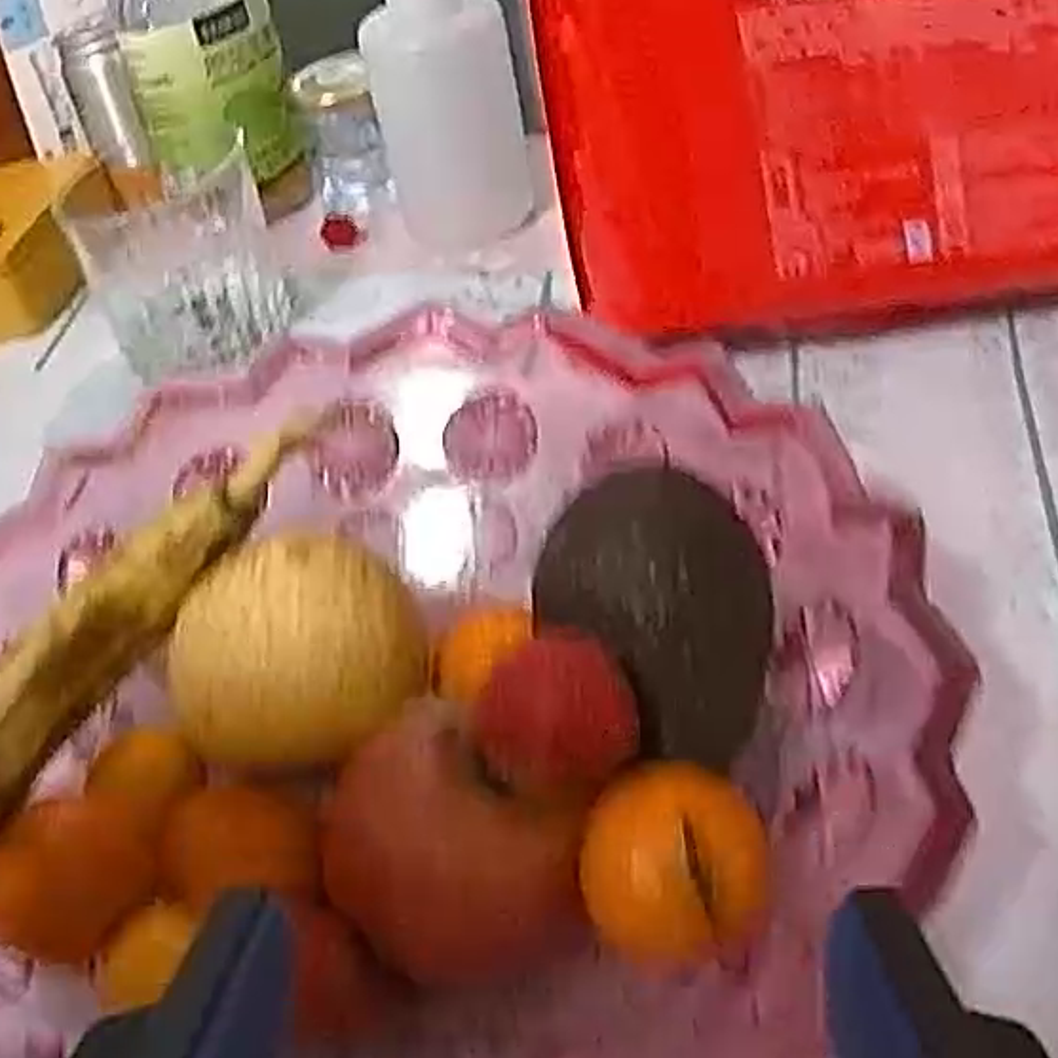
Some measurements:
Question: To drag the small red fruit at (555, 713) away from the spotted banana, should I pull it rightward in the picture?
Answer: yes

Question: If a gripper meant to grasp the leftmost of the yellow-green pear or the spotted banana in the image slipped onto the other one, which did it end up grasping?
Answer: the yellow-green pear

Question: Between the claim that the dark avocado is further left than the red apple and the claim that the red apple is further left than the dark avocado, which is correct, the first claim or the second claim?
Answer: the second claim

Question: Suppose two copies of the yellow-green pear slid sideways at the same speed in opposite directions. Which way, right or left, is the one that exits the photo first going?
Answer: left

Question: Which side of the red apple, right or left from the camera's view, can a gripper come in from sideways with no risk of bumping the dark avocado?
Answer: left

